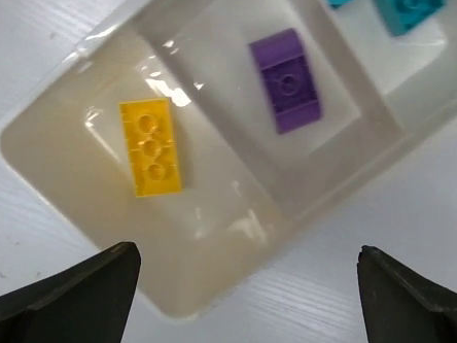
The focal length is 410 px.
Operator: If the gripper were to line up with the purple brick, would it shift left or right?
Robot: Right
